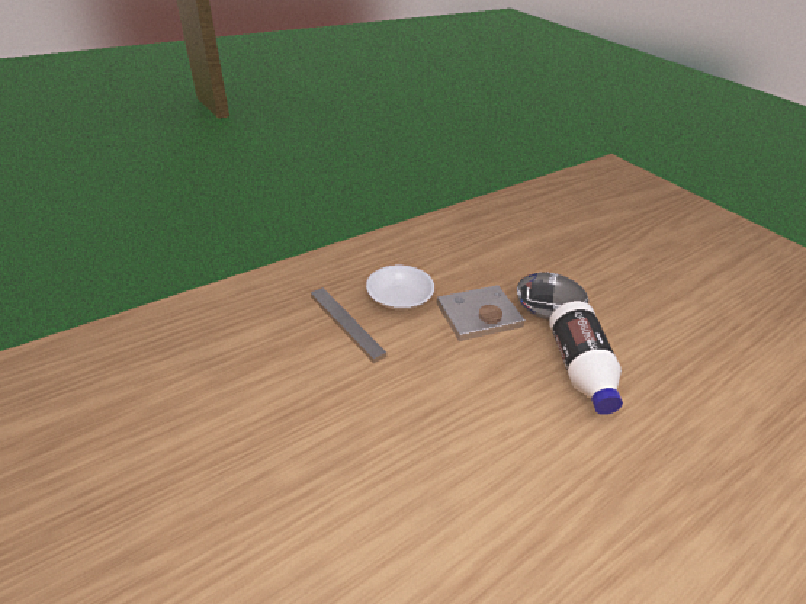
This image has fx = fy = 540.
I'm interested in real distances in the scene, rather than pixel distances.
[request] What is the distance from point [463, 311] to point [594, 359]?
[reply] 0.185 m.
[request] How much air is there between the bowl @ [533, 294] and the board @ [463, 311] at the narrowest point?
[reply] 0.009 m.
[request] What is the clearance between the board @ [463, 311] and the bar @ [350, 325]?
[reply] 0.095 m.
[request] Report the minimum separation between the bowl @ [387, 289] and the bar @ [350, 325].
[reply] 0.037 m.
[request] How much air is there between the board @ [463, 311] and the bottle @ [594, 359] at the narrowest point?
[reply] 0.032 m.
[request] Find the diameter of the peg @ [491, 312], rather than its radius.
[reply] 0.031 m.
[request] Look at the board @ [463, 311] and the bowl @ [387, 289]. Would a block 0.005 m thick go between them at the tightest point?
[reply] Yes.
